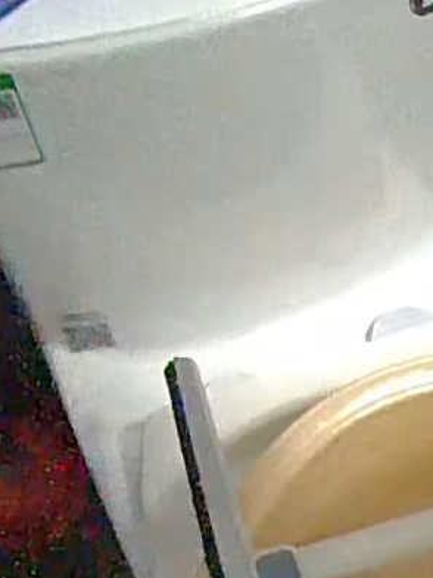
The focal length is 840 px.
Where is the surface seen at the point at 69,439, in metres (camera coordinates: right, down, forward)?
(-0.111, 0.115, 0.635)

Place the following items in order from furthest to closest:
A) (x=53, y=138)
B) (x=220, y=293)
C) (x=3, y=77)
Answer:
(x=220, y=293) → (x=53, y=138) → (x=3, y=77)

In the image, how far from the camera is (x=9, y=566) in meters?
0.623

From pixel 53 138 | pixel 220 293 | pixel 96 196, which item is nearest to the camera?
pixel 53 138

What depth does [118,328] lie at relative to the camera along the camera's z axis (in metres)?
0.625

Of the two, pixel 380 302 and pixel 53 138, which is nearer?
pixel 53 138

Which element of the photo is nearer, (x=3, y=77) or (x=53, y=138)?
(x=3, y=77)

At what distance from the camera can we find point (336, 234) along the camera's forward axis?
62.7 cm

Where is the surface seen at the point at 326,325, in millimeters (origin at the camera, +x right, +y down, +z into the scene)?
(89, 30, 677)

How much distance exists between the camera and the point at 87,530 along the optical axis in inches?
24.93

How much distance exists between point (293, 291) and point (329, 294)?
31 mm

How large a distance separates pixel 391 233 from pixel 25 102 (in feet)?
0.990

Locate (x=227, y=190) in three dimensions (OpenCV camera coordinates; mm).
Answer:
(8, -64, 564)

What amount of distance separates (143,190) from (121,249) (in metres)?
0.052

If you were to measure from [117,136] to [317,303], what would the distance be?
0.239m

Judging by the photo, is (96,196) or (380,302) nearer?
(96,196)

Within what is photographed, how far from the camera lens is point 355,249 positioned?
0.639 metres

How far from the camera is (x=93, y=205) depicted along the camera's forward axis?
540mm

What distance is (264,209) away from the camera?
1.924 ft

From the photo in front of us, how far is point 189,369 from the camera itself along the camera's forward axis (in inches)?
19.17

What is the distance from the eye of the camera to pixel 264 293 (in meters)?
0.644

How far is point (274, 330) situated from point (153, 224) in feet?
0.497
